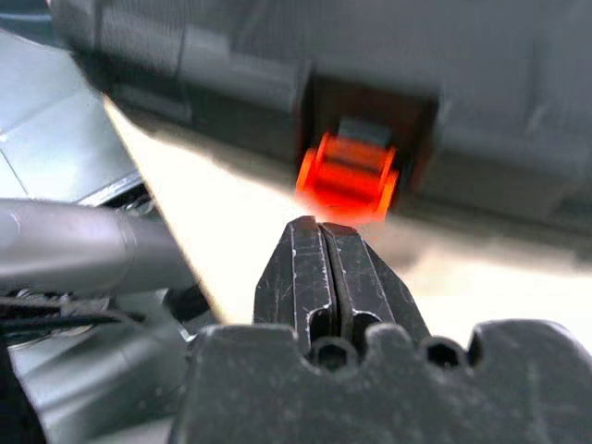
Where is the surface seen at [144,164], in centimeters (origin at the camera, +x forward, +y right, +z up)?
(17.0, -6.9, 2.6)

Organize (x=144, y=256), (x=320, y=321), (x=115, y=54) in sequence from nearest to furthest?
(x=320, y=321) → (x=115, y=54) → (x=144, y=256)

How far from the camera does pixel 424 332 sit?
6.1cm

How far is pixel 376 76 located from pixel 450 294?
0.085 meters

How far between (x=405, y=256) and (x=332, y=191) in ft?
0.156

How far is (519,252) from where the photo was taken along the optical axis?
0.141 m

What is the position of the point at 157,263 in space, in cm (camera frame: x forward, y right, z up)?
(42.9, -15.8, -5.1)

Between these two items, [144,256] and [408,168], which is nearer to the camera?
[408,168]

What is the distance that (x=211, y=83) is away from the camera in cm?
11.2

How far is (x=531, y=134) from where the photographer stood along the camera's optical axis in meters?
0.096

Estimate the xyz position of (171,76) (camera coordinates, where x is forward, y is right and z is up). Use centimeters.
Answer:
(11.6, -3.9, 4.6)

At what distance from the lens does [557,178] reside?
9.6 cm

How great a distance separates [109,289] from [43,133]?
1004 millimetres

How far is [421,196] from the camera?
0.121 m

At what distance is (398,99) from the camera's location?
0.104m

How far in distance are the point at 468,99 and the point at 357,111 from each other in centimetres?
3.1

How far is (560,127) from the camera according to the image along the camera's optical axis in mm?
96

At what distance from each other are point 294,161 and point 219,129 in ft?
0.095

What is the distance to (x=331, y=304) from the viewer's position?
65 mm

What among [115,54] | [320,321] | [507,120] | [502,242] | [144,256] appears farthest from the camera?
[144,256]

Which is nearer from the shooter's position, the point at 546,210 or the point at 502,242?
the point at 546,210

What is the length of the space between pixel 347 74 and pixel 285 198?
0.066 metres

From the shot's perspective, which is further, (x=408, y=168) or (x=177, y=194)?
(x=177, y=194)
